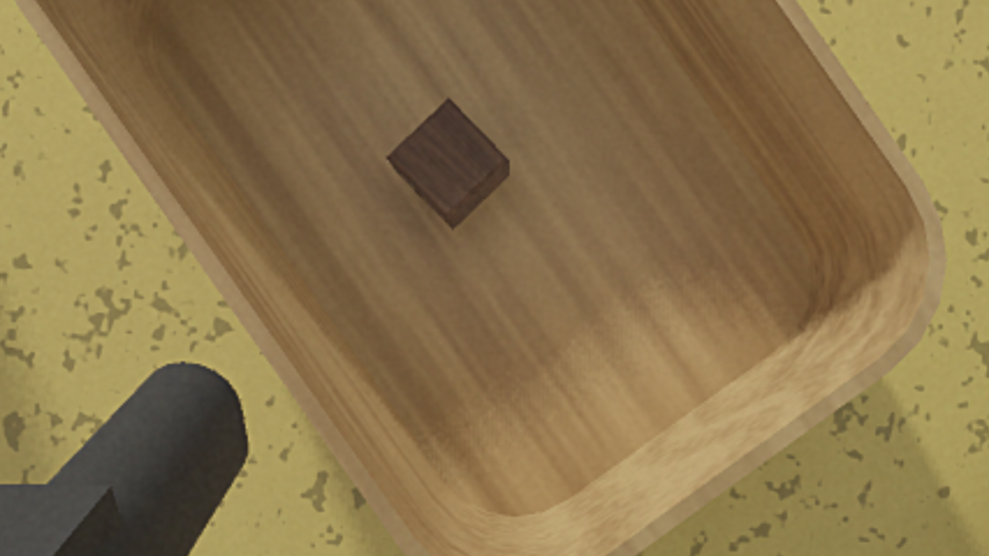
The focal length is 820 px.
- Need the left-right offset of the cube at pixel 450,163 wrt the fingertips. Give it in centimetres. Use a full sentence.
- The side-to-side move that centers the gripper on the cube at pixel 450,163 is 3.9 centimetres to the left.
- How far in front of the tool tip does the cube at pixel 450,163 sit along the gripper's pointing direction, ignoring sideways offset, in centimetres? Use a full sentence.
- The cube at pixel 450,163 lies ahead of the gripper tips, along the gripper axis, by 10.4 centimetres.
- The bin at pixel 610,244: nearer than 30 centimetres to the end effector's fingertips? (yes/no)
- Yes.
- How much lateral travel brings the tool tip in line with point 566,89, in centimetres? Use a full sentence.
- The sideways correction needed to align the end effector with point 566,89 is 1.0 centimetres to the left.
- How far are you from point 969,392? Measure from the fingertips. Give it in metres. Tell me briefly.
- Right now, point 969,392 is 0.161 metres from the gripper tips.
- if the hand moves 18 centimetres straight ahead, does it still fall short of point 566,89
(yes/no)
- No.
